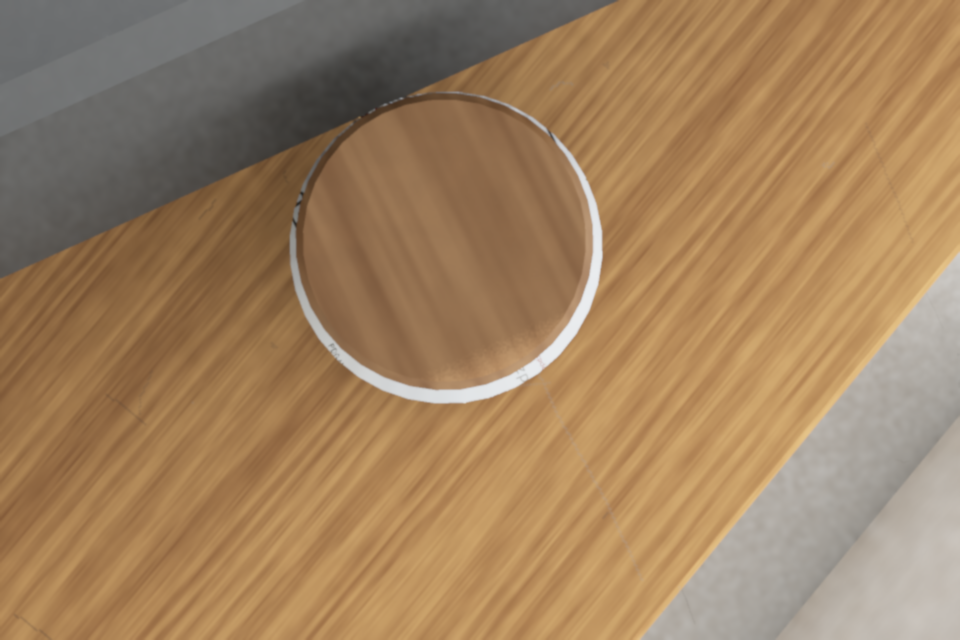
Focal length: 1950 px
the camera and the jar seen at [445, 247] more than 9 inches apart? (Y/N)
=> Y
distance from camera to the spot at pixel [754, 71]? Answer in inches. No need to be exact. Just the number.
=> 23
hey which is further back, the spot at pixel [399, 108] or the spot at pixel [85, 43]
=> spot at pixel [85, 43]
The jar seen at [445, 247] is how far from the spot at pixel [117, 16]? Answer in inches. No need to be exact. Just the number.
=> 6
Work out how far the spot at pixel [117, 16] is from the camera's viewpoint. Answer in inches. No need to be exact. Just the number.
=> 23
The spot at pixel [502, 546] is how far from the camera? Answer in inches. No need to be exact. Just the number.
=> 23
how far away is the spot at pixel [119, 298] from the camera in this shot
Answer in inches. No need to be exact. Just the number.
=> 23
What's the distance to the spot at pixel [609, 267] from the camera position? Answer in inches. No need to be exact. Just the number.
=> 23
